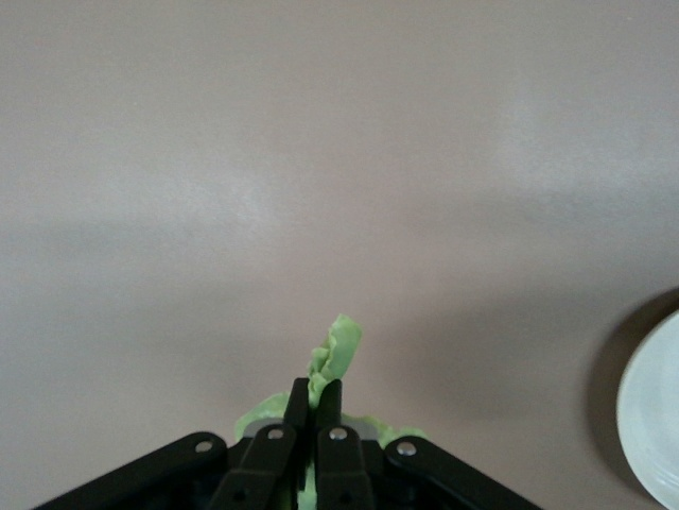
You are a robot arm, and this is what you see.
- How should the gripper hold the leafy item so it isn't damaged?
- Gently, with a light squeeze
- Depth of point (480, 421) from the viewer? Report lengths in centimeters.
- 35.1 cm.
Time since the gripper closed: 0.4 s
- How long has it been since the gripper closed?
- 0.4 s
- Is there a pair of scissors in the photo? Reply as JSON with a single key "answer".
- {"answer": "no"}
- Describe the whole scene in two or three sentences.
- A black gripper reaches in from the bottom of the view, with a crinkled, light green leafy piece held between its fingers. Below it is a plain, greyish surface with soft shadows and faint reflections. Part of a round white object, possibly a plate or bowl, shows at the right edge.
